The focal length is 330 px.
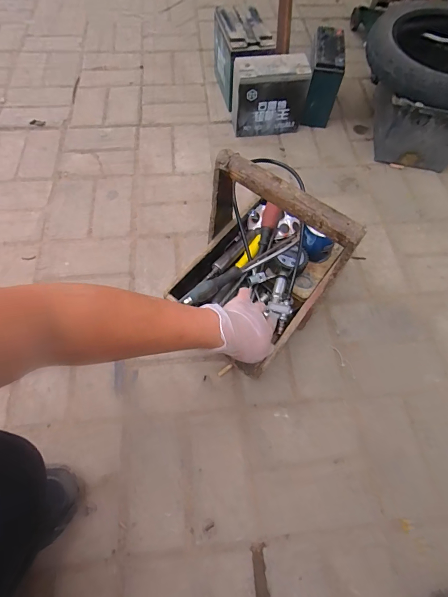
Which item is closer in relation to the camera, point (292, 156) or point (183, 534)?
point (183, 534)

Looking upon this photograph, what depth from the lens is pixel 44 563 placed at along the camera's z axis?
48.3cm

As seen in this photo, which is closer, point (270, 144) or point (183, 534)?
point (183, 534)

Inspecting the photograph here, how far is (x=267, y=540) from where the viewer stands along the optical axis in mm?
506

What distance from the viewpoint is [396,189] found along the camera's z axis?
85.0 centimetres

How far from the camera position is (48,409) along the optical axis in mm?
583

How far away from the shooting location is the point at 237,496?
528 mm

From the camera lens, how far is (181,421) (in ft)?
1.898

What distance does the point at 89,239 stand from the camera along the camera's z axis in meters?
0.750

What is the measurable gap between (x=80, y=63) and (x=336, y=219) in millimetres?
1162

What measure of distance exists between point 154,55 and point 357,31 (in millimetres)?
719

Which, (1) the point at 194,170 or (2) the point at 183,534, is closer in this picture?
(2) the point at 183,534

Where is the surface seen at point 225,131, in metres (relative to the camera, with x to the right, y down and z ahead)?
(0.004, -0.470, 0.938)

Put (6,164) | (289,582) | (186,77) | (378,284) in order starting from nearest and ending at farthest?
1. (289,582)
2. (378,284)
3. (6,164)
4. (186,77)

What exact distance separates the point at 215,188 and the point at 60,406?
460 mm

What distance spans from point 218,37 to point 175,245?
0.648 metres

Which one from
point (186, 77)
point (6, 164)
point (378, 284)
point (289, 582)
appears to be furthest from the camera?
point (186, 77)

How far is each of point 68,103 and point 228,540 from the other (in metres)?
1.152

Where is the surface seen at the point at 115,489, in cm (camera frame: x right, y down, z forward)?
(-17.2, 30.1, 52.7)

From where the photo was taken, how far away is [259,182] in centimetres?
47.6

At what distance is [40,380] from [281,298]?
458 mm

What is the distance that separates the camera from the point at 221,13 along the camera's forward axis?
0.875 meters

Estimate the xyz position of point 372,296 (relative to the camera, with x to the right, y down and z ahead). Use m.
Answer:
(0.316, -0.003, 0.713)
